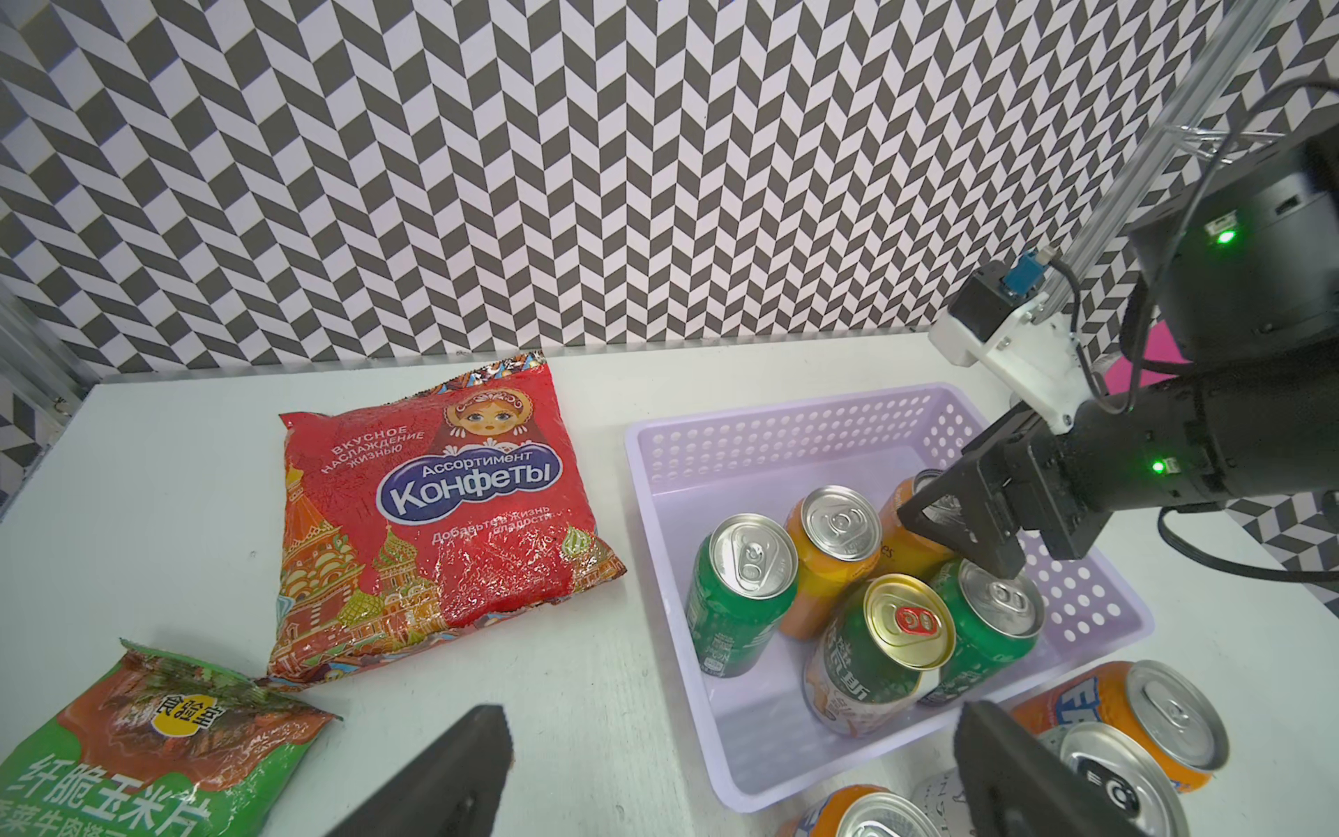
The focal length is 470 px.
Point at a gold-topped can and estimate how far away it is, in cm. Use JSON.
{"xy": [890, 637], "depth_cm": 27.1}
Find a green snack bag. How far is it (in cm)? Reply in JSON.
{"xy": [169, 754], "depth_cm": 24.3}
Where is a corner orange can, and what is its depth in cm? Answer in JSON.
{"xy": [1141, 695], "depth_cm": 26.8}
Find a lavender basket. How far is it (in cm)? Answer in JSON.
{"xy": [718, 466], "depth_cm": 45.0}
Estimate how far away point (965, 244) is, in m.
0.658
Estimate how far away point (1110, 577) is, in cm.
36.6
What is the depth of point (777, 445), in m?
0.463
